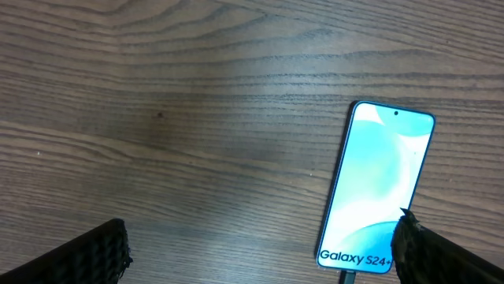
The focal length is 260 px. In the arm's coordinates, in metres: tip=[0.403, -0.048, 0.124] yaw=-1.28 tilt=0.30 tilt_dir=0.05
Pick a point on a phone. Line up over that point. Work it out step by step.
Phone: at (389, 129)
Where the gripper would land: (240, 156)
Gap right in the picture ≈ 0.127 m
Gap up in the picture ≈ 0.025 m
Picture right, in the arm's axes = (cos(yaw), sin(yaw)) = (cos(-1.28), sin(-1.28)) = (0.287, -0.958)
Picture up, in the arm's axes = (-sin(yaw), cos(yaw)) = (0.958, 0.287)
Move = gap right * picture right + gap up * picture up = 0.127 * (0.287, -0.958) + 0.025 * (0.958, 0.287) = (0.060, -0.114) m
Goal = tip + move = (0.403, -0.048) + (0.060, -0.114) = (0.463, -0.162) m
Distance to move = sqrt(0.060^2 + (-0.114)^2) = 0.129 m
Lined up before moving (within 0.02 m)? 0.129 >= 0.02, so no
